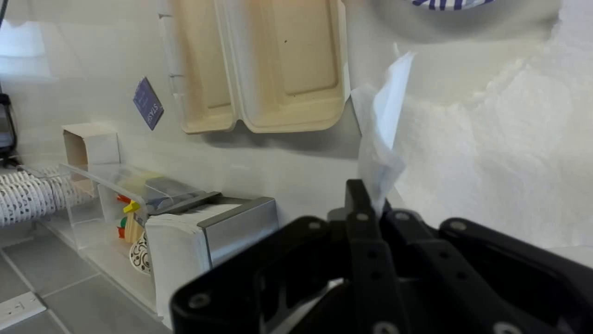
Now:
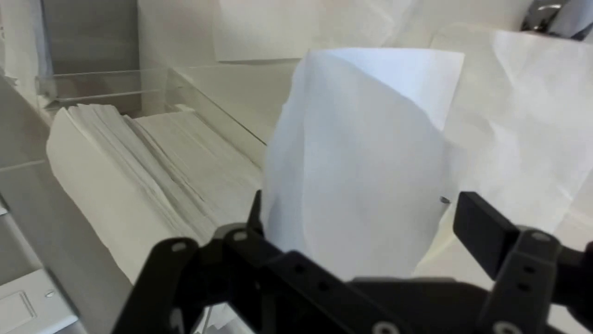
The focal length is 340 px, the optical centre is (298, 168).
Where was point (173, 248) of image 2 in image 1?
on the gripper
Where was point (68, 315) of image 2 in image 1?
out of view
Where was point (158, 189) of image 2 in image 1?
out of view
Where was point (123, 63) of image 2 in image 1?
hidden
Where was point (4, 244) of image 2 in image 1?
out of view
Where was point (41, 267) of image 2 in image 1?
out of view
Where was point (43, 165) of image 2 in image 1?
out of view
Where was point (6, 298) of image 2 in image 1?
out of view
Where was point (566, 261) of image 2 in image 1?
on the gripper
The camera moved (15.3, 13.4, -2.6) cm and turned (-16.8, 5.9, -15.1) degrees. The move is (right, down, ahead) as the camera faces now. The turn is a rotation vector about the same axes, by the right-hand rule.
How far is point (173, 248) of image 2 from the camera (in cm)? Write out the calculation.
In image 1: it moves with the camera, so can't triangulate
Estimated depth ≈ 10.5 cm
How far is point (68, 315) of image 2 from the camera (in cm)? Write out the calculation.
In image 1: out of view, so can't triangulate
Estimated depth ≈ 30.0 cm
